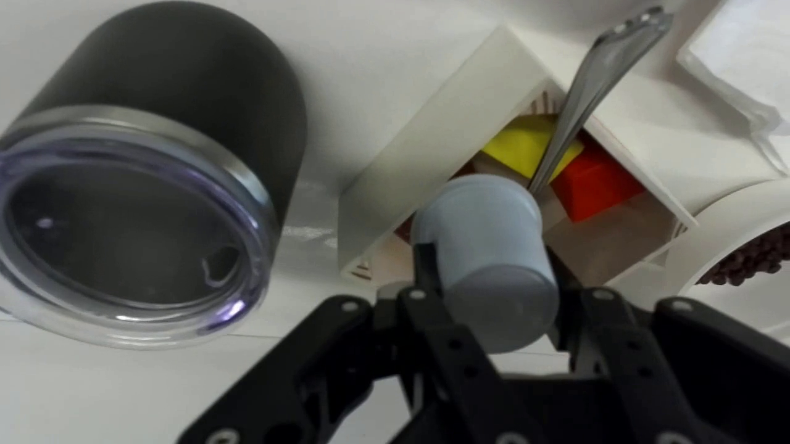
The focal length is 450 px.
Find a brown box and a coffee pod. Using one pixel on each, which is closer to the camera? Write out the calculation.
Brown box: at (431, 148), depth ≈ 21.4 cm
Coffee pod: at (487, 241), depth ≈ 14.6 cm
Comparison: 14.6 < 21.4
Closer to the camera: coffee pod
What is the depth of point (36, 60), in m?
0.204
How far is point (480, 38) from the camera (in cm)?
21.6
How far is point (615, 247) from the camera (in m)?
0.256
